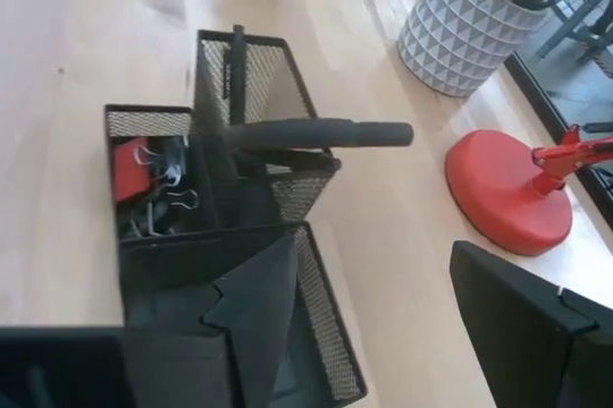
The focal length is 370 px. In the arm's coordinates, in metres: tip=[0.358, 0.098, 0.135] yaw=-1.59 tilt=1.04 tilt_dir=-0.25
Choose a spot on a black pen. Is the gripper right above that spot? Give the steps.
Black pen: pixel (318, 135)
Where the gripper would land: (273, 369)
Offset right in the picture ≈ -0.021 m (as if seen from straight overhead; perspective puts the point's pixel right of the landing spot)
Offset up in the picture ≈ 0.046 m
Picture right, in the arm's axes = (cos(yaw), sin(yaw)) = (cos(-1.59), sin(-1.59)) = (-0.019, -1.000)
Picture up, in the arm's axes = (-sin(yaw), cos(yaw)) = (1.000, -0.019)
Move = offset right · picture right + offset up · picture up = -0.021 · (-0.019, -1.000) + 0.046 · (1.000, -0.019) = (0.046, 0.020) m
New position = tip + move = (0.358, 0.098) + (0.046, 0.020) = (0.404, 0.118) m
Distance to move = √(0.046² + 0.020²) = 0.050 m
Lined up (within 0.02 m)? 0.050 ≥ 0.02, so no
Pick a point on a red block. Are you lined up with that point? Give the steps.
Red block: pixel (128, 170)
Where the gripper would land: (273, 369)
Offset right in the picture ≈ -0.109 m
Offset up in the picture ≈ 0.104 m
Picture right, in the arm's axes = (cos(yaw), sin(yaw)) = (cos(-1.59), sin(-1.59)) = (-0.019, -1.000)
Picture up, in the arm's axes = (-sin(yaw), cos(yaw)) = (1.000, -0.019)
Move = offset right · picture right + offset up · picture up = -0.109 · (-0.019, -1.000) + 0.104 · (1.000, -0.019) = (0.106, 0.107) m
New position = tip + move = (0.358, 0.098) + (0.106, 0.107) = (0.464, 0.205) m
Distance to move = √(0.106² + 0.107²) = 0.151 m
Lined up (within 0.02 m)? 0.151 ≥ 0.02, so no
